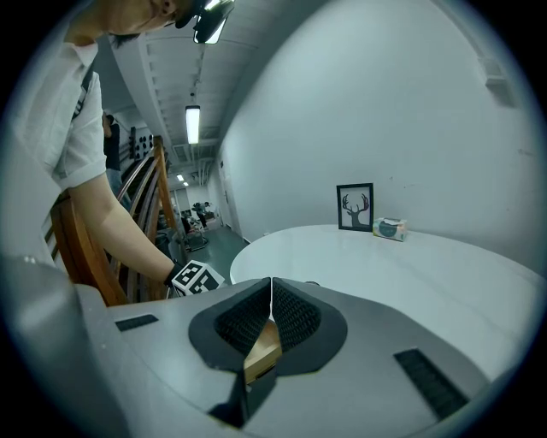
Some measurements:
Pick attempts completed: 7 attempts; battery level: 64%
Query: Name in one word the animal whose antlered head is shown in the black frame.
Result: Deer
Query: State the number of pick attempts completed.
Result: 7 attempts
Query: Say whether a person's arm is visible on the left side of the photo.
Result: Yes, a person's arm is visible on the left.
Query: Estimate depth: the small pale packet located at 390,227.
Result: 36.9 centimeters
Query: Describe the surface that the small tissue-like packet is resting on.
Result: It is resting on a white table with a rounded edge.
